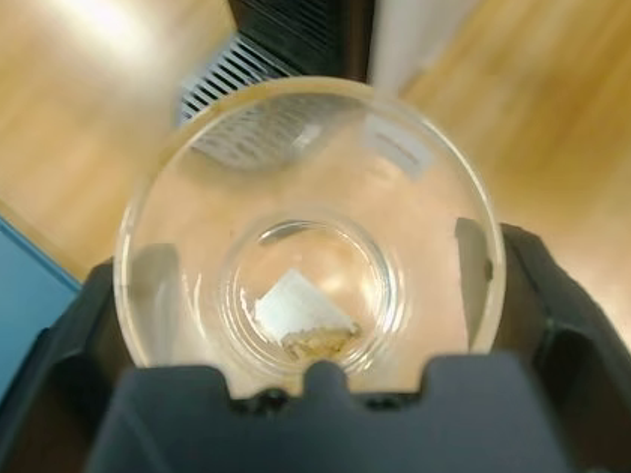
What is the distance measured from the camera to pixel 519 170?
27.0 centimetres

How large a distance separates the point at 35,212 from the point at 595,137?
340 millimetres

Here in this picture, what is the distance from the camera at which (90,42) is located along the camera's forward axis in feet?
0.996

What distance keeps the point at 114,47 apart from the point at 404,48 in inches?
7.45

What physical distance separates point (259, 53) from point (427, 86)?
0.106 metres

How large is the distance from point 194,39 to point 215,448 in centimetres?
30.6

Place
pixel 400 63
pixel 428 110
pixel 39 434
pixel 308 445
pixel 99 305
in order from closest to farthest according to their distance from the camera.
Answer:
pixel 308 445 → pixel 39 434 → pixel 99 305 → pixel 400 63 → pixel 428 110

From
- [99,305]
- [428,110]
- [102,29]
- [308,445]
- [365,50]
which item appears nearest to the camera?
[308,445]

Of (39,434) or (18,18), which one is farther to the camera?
(18,18)

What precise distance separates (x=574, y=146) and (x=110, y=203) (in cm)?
28.1

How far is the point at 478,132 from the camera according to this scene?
278 mm

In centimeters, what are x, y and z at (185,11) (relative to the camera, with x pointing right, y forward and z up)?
(-8.7, 31.0, 15.0)

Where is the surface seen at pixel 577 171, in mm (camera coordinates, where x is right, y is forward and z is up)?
(155, 269, 38)

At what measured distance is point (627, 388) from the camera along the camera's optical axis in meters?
0.068

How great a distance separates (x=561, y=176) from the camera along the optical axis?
268mm

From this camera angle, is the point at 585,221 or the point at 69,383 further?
the point at 585,221

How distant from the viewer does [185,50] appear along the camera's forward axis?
0.301 meters

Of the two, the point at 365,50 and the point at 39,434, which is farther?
the point at 365,50

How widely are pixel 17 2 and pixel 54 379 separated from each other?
1.125ft

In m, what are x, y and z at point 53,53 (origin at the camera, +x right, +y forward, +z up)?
(-0.173, 0.302, 0.120)

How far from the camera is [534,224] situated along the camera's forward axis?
10.19 inches

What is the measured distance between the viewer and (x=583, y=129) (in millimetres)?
277

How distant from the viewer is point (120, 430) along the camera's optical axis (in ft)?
0.161
